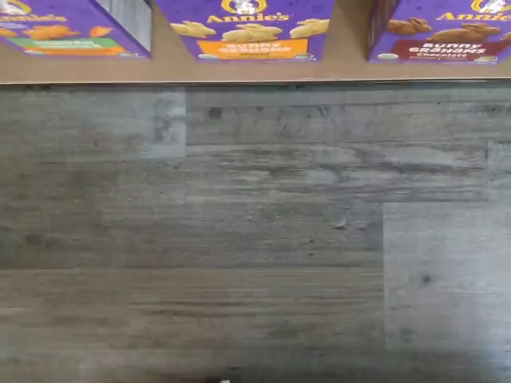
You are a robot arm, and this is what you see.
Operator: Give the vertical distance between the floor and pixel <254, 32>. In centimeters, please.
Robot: 17.8 centimeters
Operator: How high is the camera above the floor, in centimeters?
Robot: 60.8 centimeters
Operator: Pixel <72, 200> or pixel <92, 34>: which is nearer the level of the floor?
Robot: pixel <72, 200>
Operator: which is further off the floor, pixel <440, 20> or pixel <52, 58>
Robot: pixel <440, 20>
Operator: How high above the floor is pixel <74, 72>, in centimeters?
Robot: 7.1 centimeters
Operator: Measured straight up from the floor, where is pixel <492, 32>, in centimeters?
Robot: 17.8 centimeters
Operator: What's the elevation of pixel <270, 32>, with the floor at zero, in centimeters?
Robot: 17.6 centimeters
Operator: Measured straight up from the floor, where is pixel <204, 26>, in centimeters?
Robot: 19.2 centimeters
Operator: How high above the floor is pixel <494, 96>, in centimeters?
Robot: 0.0 centimeters
